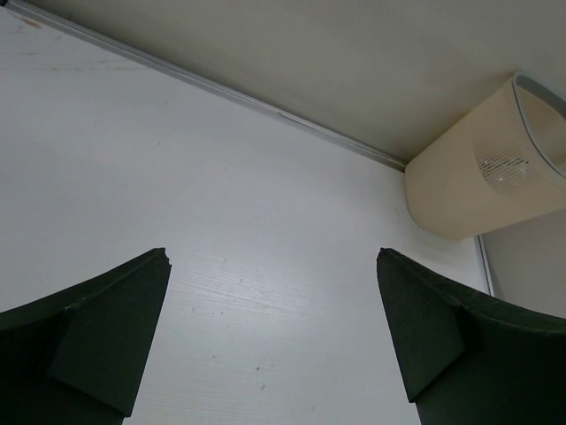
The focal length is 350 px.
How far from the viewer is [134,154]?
56.1cm

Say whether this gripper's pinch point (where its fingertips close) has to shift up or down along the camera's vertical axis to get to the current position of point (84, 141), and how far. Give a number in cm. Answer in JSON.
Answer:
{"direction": "up", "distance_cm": 13.4}

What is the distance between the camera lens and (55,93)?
54.1 cm

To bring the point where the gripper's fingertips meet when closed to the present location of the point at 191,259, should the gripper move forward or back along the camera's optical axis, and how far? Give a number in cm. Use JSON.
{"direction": "forward", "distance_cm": 38.7}

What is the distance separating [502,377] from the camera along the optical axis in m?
0.06

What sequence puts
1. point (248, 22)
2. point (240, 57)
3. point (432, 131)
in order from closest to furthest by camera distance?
point (248, 22) → point (240, 57) → point (432, 131)

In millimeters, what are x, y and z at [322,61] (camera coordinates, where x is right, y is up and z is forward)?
(72, 304, 673)

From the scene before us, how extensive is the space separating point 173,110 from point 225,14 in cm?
19.0

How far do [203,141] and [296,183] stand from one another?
0.643ft

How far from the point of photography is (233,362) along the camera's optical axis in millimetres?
505

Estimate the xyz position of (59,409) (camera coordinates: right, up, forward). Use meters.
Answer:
(-0.053, -0.045, 0.081)

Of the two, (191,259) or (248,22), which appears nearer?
(191,259)

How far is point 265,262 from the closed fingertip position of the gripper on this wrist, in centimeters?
44.9

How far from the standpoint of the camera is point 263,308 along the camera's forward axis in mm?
559

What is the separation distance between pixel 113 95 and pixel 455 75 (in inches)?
25.16

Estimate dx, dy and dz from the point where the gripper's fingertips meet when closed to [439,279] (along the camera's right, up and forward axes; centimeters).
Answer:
(5.2, -0.2, -4.6)

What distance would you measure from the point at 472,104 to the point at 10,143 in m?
0.84

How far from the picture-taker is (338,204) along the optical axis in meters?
0.72

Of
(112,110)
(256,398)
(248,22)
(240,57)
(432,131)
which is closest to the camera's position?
(256,398)

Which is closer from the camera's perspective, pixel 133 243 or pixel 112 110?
pixel 133 243

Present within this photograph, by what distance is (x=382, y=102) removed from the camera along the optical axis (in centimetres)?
74.8

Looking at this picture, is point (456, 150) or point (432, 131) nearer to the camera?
point (456, 150)

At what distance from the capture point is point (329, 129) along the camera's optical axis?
831mm

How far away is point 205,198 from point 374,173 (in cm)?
42.0

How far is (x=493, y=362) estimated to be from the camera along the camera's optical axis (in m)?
0.07

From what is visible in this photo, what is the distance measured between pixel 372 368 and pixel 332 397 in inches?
3.89

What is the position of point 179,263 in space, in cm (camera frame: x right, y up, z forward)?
(-16.1, -7.0, 52.6)
